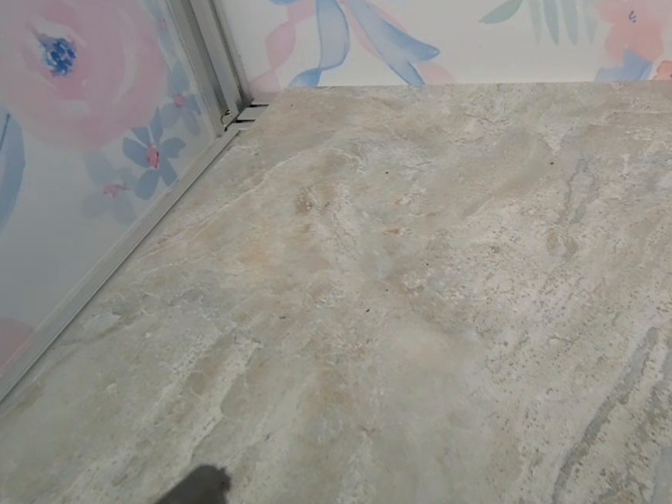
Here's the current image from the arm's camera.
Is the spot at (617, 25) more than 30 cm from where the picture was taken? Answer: Yes.
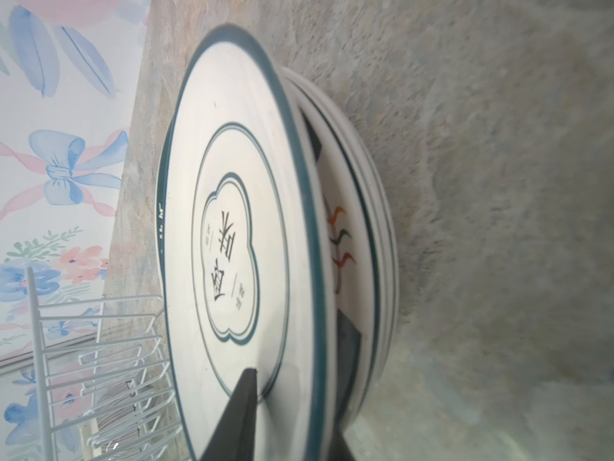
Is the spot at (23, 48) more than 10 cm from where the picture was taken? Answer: Yes.
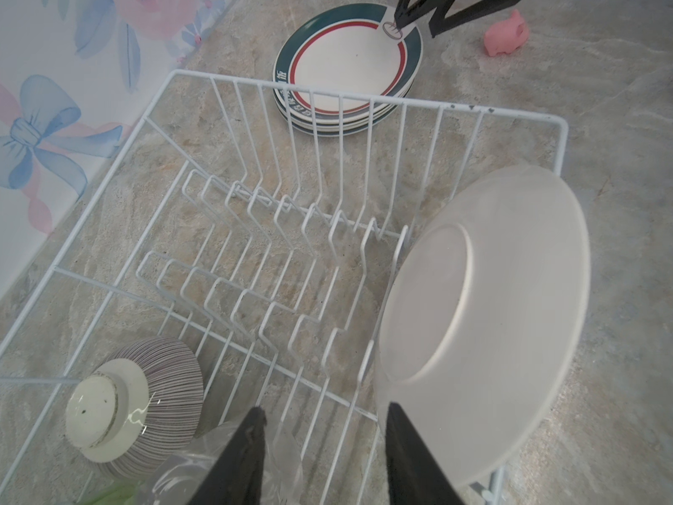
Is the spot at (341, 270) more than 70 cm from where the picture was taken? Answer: No.
